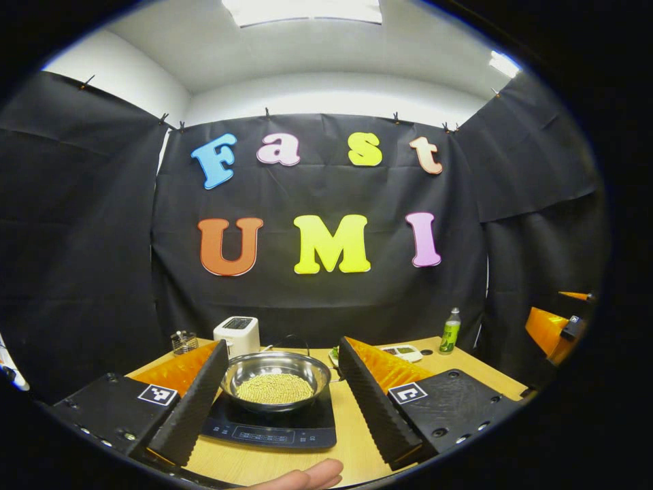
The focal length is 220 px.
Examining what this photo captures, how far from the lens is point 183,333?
0.590 m

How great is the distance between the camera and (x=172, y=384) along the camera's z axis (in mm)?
62

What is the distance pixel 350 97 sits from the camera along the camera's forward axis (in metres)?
1.343

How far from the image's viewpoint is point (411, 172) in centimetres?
105.3

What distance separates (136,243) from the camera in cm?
70.5

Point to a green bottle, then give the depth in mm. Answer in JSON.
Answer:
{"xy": [450, 331], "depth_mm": 608}

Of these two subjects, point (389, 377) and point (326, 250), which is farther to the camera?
point (326, 250)

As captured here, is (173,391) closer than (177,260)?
Yes

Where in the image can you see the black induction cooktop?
(269, 427)

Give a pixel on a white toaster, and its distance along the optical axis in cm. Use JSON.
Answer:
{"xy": [237, 335], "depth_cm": 56.1}

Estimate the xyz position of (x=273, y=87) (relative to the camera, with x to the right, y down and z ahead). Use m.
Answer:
(-0.398, -1.670, 1.470)

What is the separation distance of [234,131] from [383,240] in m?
1.048

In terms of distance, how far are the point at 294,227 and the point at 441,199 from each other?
2.577 ft

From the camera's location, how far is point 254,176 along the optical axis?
3.187 ft

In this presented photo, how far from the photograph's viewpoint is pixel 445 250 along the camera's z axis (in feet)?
3.245

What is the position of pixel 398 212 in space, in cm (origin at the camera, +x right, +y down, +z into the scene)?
(36.1, -17.8, 102.2)

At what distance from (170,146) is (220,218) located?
2.266ft

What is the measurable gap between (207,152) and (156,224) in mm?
528

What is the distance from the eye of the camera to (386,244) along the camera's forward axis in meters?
0.998

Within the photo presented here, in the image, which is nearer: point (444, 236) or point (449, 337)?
point (449, 337)
